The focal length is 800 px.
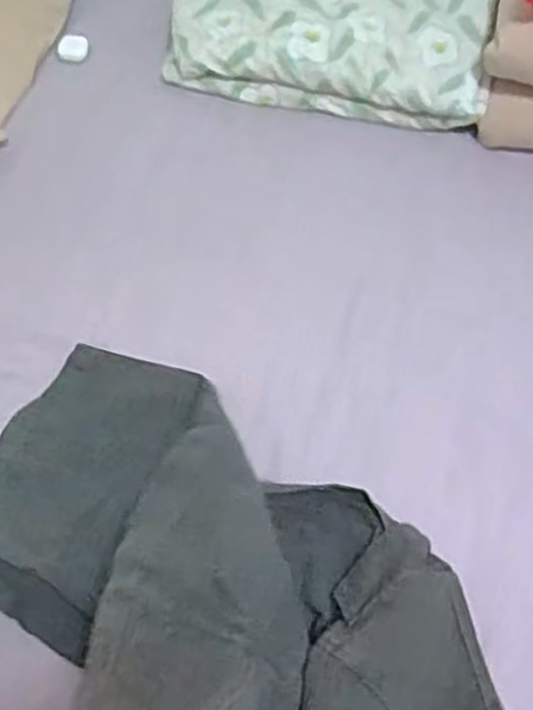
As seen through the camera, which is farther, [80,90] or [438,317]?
[80,90]

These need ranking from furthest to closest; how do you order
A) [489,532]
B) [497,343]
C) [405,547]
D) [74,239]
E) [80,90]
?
[80,90] > [74,239] > [497,343] > [489,532] > [405,547]

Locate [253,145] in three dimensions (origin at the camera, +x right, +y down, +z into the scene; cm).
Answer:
(-1.9, -30.3, 119.6)

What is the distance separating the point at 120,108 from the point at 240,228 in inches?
10.67

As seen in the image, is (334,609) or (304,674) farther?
(334,609)

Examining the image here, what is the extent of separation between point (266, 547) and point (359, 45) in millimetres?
721

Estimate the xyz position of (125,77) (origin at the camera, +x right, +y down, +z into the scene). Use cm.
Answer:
(-20.8, -40.6, 121.7)

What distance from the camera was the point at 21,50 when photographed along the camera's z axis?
1.186 meters

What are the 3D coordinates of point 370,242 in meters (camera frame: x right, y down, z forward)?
(0.136, -0.144, 1.058)

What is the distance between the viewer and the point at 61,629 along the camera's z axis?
0.750m

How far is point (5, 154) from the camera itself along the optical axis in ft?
3.628

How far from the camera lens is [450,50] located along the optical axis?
1.114 meters

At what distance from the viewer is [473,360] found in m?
0.929

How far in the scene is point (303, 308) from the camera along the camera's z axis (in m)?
1.018

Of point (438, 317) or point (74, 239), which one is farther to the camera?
point (74, 239)

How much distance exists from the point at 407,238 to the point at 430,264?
2.19 inches

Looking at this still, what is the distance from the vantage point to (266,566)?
0.723 meters

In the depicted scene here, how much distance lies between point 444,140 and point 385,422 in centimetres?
50.8

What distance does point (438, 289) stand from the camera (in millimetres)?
991

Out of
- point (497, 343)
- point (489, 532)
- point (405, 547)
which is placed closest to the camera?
point (405, 547)

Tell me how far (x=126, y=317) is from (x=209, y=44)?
0.406 metres

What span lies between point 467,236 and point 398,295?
124 millimetres

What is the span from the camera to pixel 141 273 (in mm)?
1060
